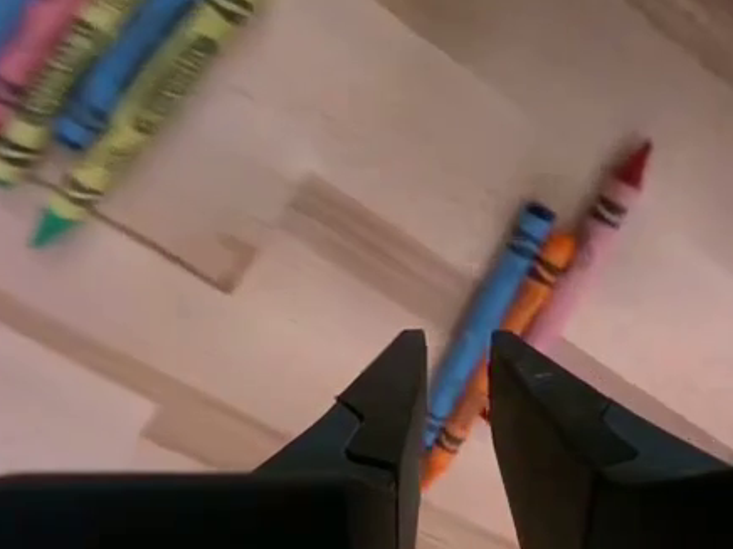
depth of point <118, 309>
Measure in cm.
16.2 cm or so.

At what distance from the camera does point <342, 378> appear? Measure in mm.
The camera is 167 mm from point <342, 378>.

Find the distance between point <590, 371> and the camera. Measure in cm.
I'd say 16.4 cm.

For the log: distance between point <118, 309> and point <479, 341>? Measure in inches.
The distance is about 4.1 in.

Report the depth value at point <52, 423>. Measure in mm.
Roughly 176 mm.

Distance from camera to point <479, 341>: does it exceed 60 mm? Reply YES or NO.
YES.

